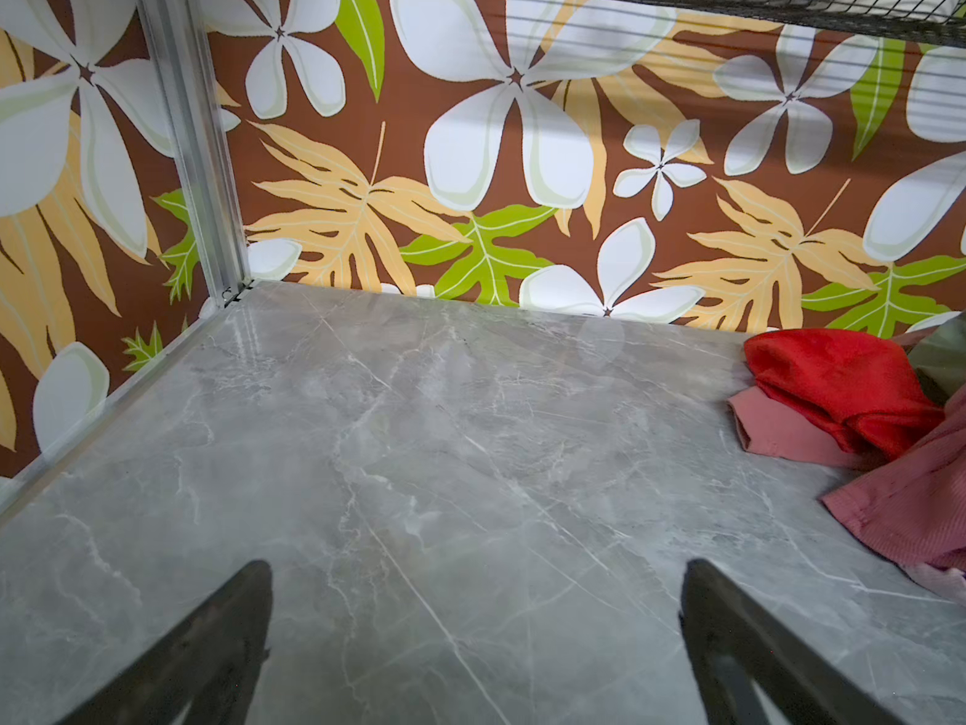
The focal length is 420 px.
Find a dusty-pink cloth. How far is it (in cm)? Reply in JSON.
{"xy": [965, 505], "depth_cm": 23.9}
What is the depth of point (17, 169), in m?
0.28
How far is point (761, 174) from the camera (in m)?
0.45
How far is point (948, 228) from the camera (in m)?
0.47
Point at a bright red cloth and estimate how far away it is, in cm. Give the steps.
Location: (841, 374)
Opposite edges: (813, 423), (875, 336)
Size in the image = sqrt((875 - 813)^2 + (423 - 336)^2) = 107 px
Physical size ≈ 9.6 cm
Depth = focal length * physical size / size in the image = 420 * 9.6 / 107 = 37.7 cm
